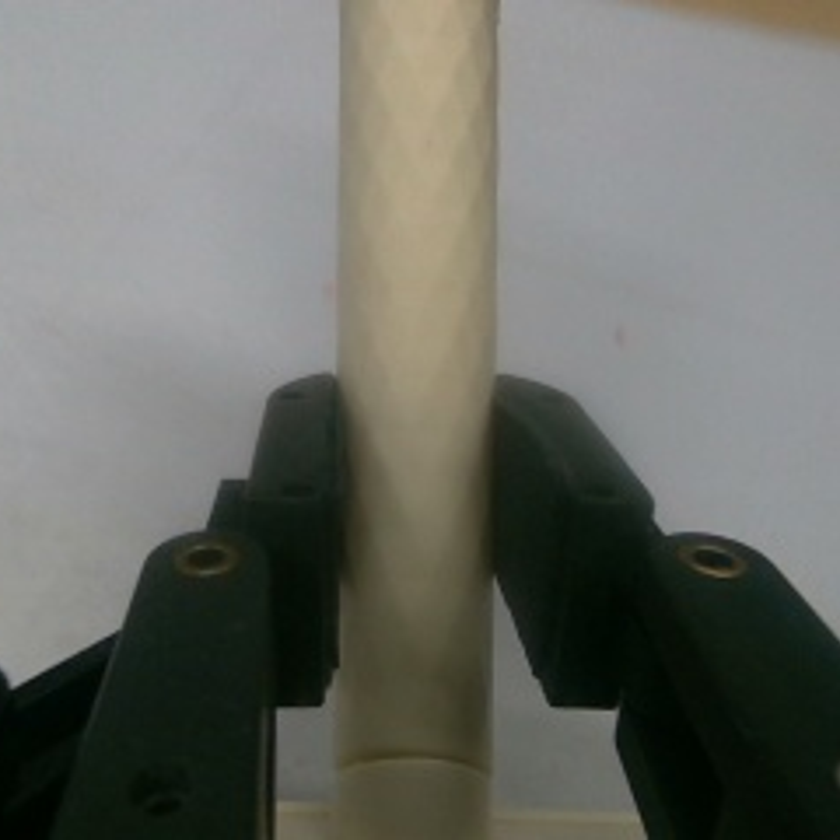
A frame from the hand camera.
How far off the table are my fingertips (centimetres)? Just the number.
5.2
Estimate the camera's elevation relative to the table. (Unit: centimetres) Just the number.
14.9
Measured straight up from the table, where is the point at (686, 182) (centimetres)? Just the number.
0.0
